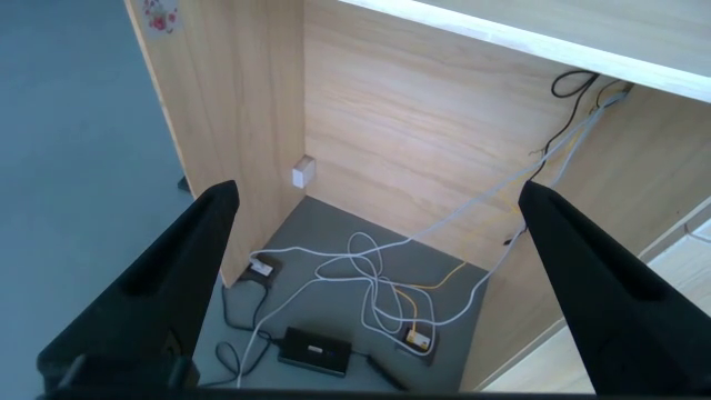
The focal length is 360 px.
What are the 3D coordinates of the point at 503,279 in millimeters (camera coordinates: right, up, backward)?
(404, -200, -1046)

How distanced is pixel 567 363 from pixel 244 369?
2.588ft

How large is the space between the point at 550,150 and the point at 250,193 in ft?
2.547

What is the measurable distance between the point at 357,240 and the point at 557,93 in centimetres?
74.8

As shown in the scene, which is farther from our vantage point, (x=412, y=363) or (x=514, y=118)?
(x=412, y=363)

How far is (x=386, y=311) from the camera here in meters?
1.150

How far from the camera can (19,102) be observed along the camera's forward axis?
1604 mm

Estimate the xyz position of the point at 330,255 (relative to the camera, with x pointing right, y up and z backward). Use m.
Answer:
(-0.100, -0.158, -1.251)

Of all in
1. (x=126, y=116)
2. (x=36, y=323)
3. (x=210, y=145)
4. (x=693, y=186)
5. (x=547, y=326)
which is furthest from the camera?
(x=126, y=116)

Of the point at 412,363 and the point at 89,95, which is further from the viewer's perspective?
the point at 89,95

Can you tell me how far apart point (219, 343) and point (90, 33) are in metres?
1.901

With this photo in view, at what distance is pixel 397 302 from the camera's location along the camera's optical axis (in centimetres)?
116.7

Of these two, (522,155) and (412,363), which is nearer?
(522,155)

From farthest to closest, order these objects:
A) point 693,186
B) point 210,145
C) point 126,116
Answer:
1. point 126,116
2. point 210,145
3. point 693,186

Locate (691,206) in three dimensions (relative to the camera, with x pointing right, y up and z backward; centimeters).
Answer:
(37.0, 0.3, -41.7)

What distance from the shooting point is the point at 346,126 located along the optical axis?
109.5 cm

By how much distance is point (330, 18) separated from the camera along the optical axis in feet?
2.935

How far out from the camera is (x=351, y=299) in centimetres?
116.6

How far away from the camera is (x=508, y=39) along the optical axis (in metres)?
0.332

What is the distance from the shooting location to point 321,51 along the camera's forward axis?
0.960 meters

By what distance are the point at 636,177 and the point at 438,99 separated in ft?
1.586

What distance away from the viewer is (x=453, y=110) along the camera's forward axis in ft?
3.053

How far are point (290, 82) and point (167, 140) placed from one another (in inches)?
32.72
